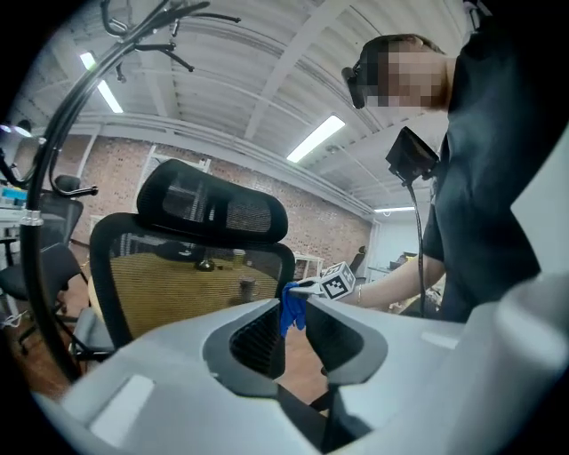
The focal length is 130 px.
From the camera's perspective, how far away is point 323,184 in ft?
10.390

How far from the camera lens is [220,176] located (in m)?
2.476

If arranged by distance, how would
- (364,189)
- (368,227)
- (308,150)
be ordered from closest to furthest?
(308,150)
(364,189)
(368,227)

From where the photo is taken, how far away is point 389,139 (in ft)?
4.961

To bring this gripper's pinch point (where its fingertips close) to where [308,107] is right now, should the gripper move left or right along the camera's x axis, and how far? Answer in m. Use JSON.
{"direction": "right", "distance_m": 0.283}

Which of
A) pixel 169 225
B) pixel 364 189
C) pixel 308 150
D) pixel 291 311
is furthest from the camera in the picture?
pixel 364 189

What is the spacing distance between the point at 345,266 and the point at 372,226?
5.175 meters

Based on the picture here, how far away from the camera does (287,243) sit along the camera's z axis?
10.667 ft

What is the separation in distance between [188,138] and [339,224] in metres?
4.497

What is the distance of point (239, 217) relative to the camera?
0.328 m

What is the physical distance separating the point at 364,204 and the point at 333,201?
3.530 ft

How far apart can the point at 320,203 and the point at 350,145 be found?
178.2cm

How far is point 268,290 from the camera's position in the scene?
378 millimetres

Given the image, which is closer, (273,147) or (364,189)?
(273,147)

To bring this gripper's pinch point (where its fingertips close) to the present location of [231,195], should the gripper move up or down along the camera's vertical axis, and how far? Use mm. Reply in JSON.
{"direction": "up", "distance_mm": 143}

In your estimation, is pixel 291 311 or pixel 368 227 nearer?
pixel 291 311

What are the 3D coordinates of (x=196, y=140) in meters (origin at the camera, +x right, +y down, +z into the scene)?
(-1.916, -1.847, 2.150)

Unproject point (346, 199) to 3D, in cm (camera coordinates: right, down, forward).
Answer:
(163.9, -86.3, 359.5)

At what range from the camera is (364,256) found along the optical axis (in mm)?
2821

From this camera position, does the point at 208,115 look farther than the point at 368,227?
No

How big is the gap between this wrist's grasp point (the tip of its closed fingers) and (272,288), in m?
0.312

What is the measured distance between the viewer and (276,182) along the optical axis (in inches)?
120.84

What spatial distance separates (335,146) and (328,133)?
41.8cm

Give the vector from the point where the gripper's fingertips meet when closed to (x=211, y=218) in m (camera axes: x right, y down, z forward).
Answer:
(-0.185, -0.080, 0.171)

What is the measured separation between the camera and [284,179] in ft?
10.056

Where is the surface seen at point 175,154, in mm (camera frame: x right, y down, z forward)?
(-2291, -1538, 2026)

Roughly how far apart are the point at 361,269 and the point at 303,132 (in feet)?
14.321
